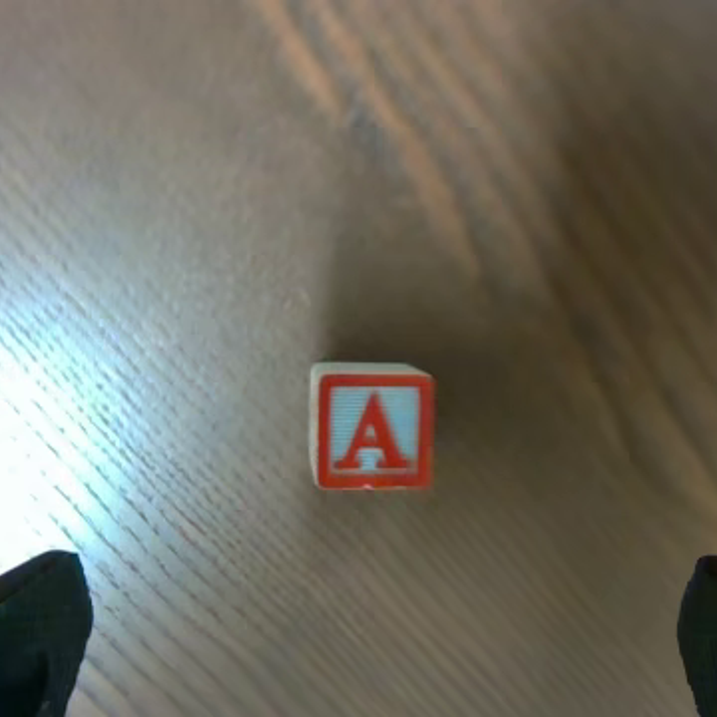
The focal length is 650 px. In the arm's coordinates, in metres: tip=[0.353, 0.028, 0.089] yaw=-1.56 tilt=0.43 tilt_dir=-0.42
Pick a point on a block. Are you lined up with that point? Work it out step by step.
Block: at (371, 407)
Going straight down, the gripper lands at: (322, 472)
Gap right in the image: about 0.012 m
Gap up in the image: about 0.016 m
Image right, in the arm's axes = (cos(yaw), sin(yaw)) = (cos(-1.56), sin(-1.56)) = (0.011, -1.000)
Image up, in the arm's axes = (-sin(yaw), cos(yaw)) = (1.000, 0.011)
Move = gap right * image right + gap up * image up = 0.012 * (0.011, -1.000) + 0.016 * (1.000, 0.011) = (0.016, -0.012) m
Goal = tip + move = (0.353, 0.028) + (0.016, -0.012) = (0.369, 0.016) m
Length of the move = sqrt(0.016^2 + (-0.012)^2) = 0.02000 m
Lined up (within 0.02 m)? 0.02000 >= 0.02, so no
